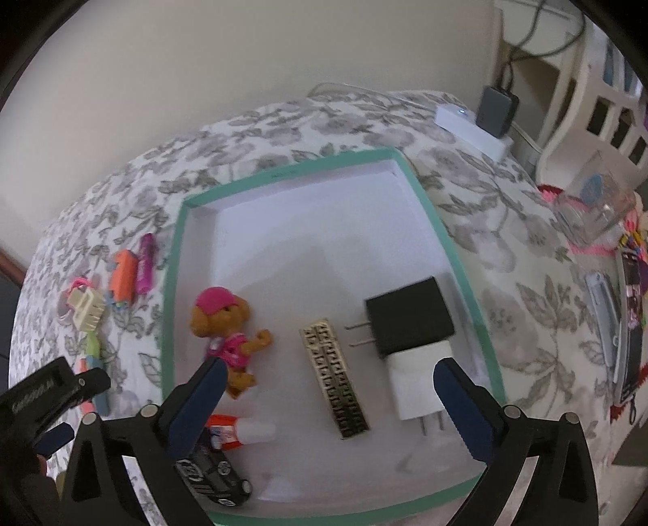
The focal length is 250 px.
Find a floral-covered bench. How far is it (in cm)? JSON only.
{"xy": [506, 243], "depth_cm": 19.5}
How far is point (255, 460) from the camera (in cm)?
14.3
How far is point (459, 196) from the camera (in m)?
0.223
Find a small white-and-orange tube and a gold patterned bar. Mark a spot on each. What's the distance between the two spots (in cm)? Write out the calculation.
Small white-and-orange tube: at (243, 431), depth ~ 13.7 cm
Gold patterned bar: at (334, 378), depth ~ 14.9 cm
Difference across the image ~ 7.1 cm
Depth difference = 14.9 - 13.7 = 1.2 cm
Straight-line distance = sqrt(difference across the image**2 + depth difference**2) = sqrt(7.1**2 + 1.2**2) = 7.2 cm
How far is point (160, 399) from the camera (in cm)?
16.9
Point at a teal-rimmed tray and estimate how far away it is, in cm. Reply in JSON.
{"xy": [426, 204], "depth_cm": 19.0}
